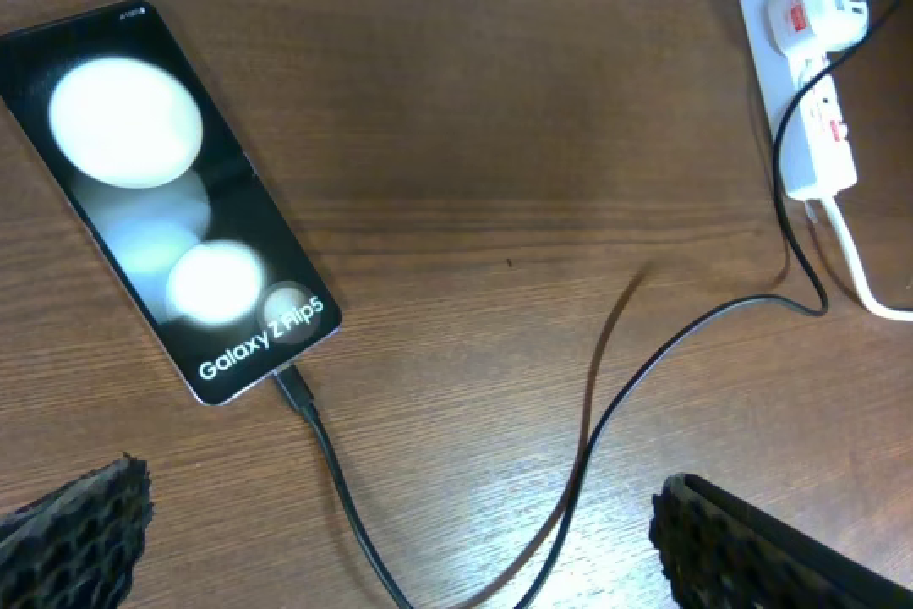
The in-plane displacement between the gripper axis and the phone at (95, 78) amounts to 128 millimeters to the left and 58 millimeters up.
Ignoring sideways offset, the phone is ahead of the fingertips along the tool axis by 167 millimeters.
